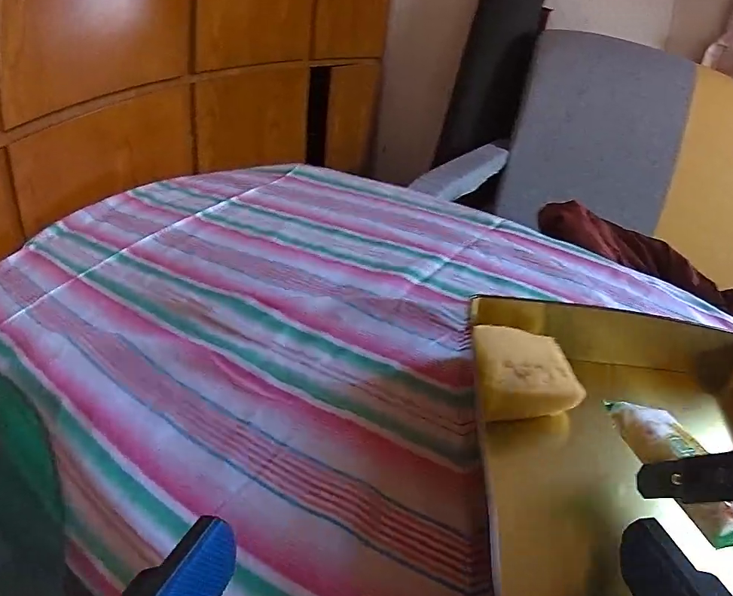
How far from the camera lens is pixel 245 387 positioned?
308 mm

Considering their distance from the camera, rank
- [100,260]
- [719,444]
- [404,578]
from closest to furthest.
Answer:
[404,578] < [719,444] < [100,260]

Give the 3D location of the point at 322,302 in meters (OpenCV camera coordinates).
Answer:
(-0.039, 0.003, 0.401)

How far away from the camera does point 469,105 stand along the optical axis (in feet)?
3.580

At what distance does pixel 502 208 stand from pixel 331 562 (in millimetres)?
994

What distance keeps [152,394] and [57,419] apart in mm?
78

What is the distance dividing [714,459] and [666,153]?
96.3 cm

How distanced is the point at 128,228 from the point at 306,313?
0.323 metres

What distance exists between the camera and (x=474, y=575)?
0.194 m

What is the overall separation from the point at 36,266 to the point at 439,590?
561mm

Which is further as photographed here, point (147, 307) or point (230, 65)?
point (230, 65)

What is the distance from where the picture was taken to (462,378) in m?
0.325

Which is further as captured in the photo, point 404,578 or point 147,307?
point 147,307

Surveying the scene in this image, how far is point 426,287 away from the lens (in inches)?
17.02

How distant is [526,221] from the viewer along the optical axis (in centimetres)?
104.3

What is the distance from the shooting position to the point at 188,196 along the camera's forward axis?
63.2 centimetres

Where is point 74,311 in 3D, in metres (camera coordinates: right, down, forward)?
(-0.285, 0.000, 0.385)

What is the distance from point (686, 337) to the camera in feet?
1.044

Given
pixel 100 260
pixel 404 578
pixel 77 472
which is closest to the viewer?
pixel 404 578

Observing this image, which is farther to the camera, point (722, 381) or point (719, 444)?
point (722, 381)

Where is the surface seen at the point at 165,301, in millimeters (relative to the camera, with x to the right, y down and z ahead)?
(-186, -3, 399)

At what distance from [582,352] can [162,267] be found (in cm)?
41.2

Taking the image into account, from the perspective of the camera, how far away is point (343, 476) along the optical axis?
248 mm
